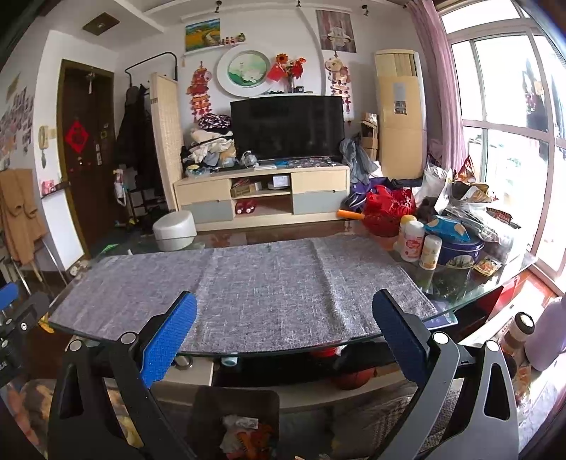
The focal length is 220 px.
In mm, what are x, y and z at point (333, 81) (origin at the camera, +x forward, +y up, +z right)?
(1820, 1576, 530)

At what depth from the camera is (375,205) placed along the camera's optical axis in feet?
2.191

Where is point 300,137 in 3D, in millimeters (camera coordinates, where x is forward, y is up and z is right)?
(1947, 916, 174)

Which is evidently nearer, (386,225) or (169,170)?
(386,225)

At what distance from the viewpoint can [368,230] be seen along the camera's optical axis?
699mm

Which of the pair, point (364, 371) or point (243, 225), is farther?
point (243, 225)

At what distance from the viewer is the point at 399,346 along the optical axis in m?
0.073

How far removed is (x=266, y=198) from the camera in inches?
81.62

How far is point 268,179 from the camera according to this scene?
1.882 m

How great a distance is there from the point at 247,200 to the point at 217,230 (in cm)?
38.0

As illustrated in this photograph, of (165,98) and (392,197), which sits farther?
(165,98)

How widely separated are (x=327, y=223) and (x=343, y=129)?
3.238ft

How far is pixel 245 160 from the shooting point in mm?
1877

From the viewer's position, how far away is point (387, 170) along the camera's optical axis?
1.840m

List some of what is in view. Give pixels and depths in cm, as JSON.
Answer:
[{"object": "dark bin", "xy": [235, 403], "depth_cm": 35.1}, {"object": "blue tin", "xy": [460, 247], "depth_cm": 42.9}, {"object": "red basket", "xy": [387, 212], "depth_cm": 61.5}]

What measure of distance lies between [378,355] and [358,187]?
61.11 inches

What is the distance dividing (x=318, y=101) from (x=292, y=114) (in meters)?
0.300

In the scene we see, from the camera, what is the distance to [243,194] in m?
1.790
